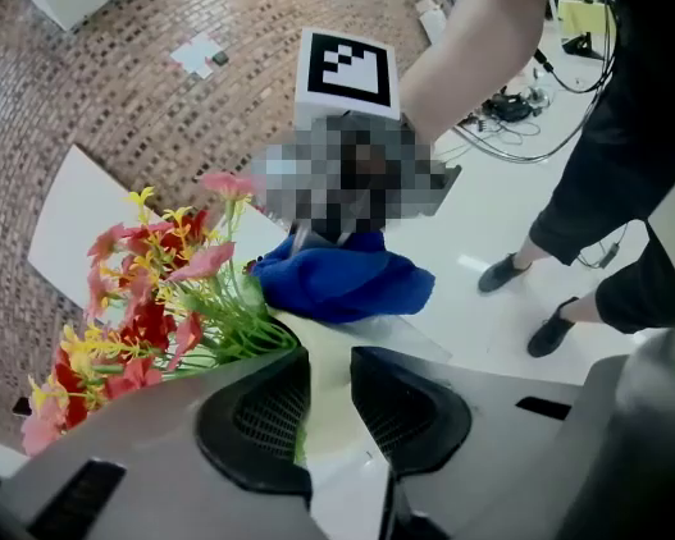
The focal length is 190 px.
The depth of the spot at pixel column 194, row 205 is 109.8cm.
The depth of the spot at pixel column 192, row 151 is 94.4cm.
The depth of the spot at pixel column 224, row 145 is 105.3cm.
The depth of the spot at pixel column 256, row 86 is 97.4cm.
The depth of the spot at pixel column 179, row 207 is 104.0cm.
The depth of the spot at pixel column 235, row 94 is 92.1cm.
